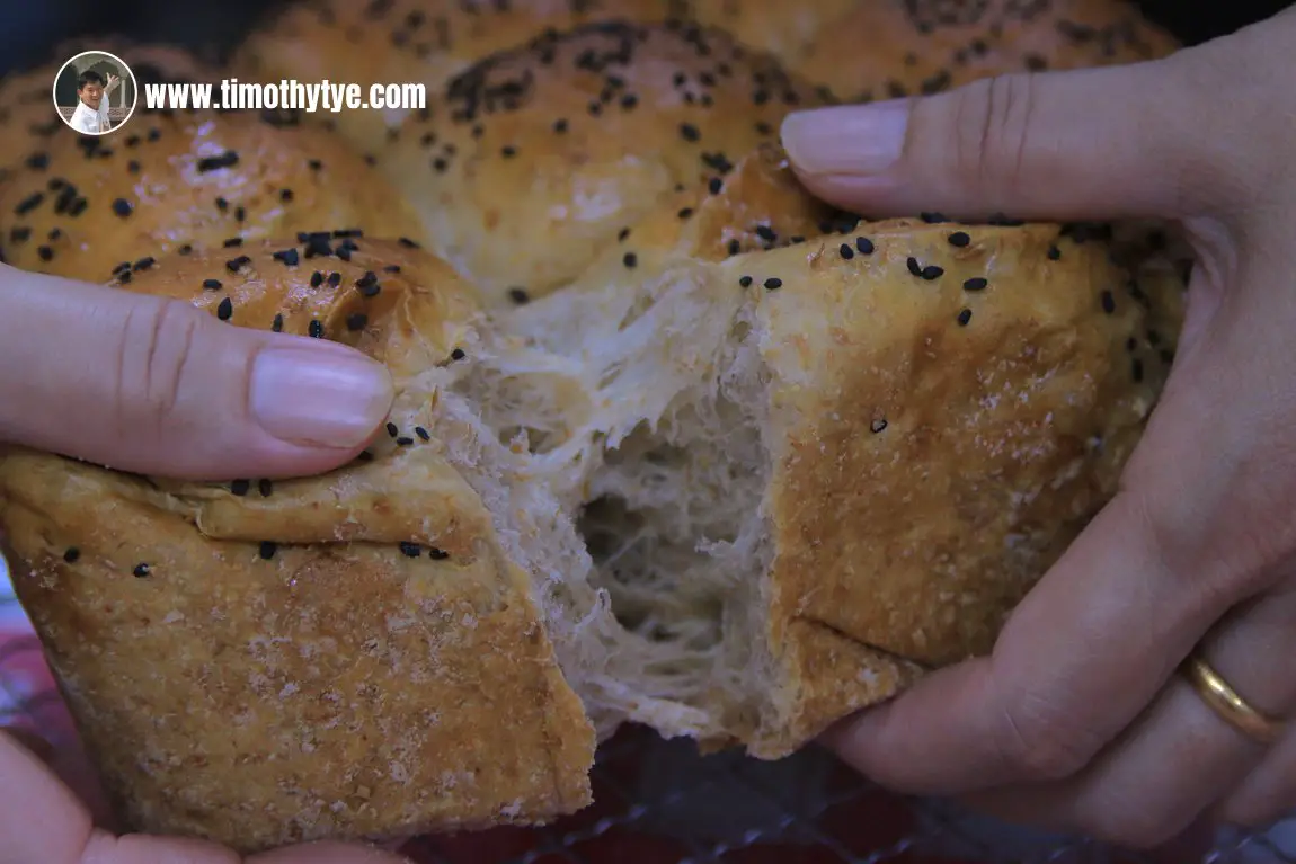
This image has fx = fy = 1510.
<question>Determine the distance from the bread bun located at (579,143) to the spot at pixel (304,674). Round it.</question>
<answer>about 0.07 meters</answer>
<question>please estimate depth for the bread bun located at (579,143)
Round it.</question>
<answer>about 0.19 meters</answer>
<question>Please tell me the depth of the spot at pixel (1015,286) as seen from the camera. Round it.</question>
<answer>about 0.17 meters</answer>
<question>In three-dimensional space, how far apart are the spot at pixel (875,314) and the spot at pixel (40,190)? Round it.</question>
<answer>about 0.10 meters</answer>
